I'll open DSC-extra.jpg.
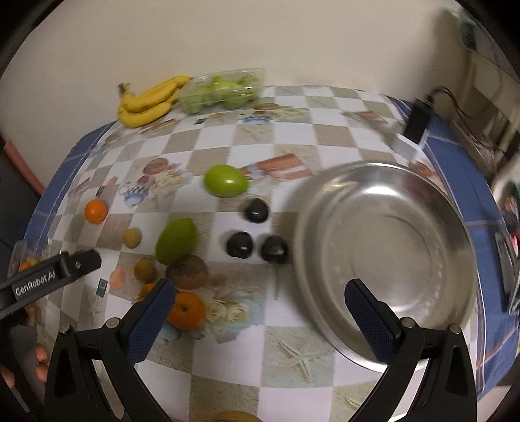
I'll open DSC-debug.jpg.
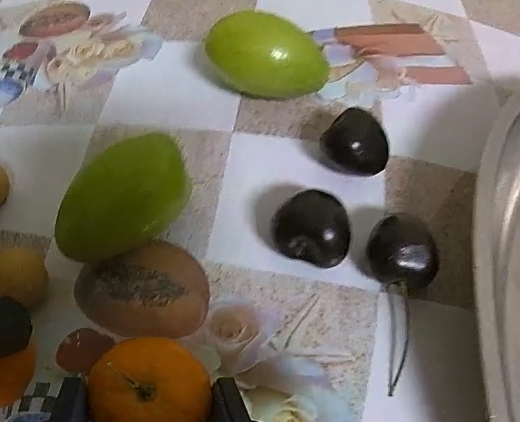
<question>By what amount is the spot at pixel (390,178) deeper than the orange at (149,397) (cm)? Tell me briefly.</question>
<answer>7.3 centimetres, approximately.</answer>
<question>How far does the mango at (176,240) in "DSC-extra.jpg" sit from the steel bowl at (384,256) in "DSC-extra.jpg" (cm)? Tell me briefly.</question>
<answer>Around 21.7 centimetres.</answer>
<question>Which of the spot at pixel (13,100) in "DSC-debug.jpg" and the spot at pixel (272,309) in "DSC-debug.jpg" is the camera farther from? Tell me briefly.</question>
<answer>That's the spot at pixel (13,100) in "DSC-debug.jpg".</answer>
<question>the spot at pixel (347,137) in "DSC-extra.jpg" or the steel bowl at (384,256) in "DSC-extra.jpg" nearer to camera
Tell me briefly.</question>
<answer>Going with the steel bowl at (384,256) in "DSC-extra.jpg".</answer>
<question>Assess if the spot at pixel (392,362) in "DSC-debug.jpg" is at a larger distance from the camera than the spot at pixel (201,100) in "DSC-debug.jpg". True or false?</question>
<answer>false</answer>
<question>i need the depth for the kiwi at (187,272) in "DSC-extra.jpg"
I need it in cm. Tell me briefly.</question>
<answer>I'd say 19.9 centimetres.</answer>
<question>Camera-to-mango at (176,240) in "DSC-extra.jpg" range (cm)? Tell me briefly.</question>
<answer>The depth is 18.6 centimetres.</answer>
